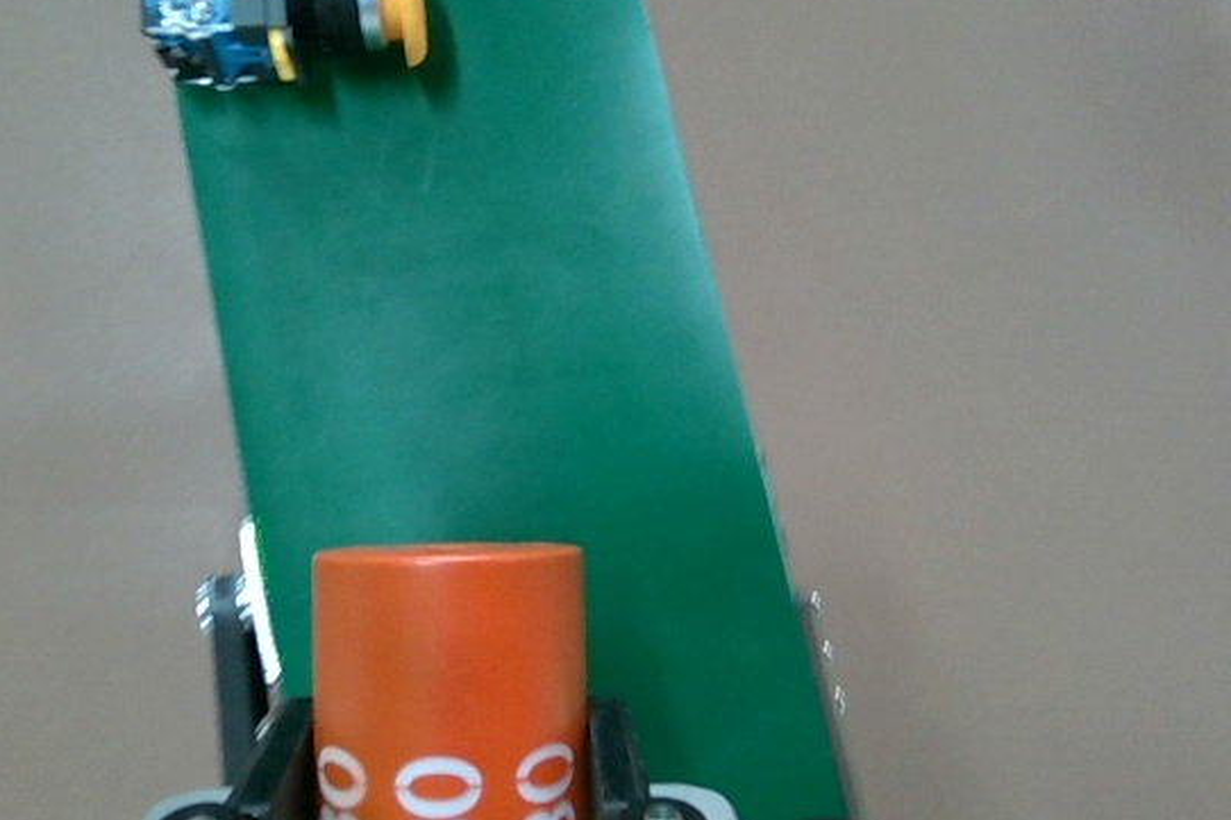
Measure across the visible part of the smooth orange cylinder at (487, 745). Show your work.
Actual span: about 4.2 cm
Edges: (314, 745), (584, 745)
Span in the image = 584 - 314 = 270 px
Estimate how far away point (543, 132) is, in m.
0.27
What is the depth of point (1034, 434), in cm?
33.5
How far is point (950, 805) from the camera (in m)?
0.32
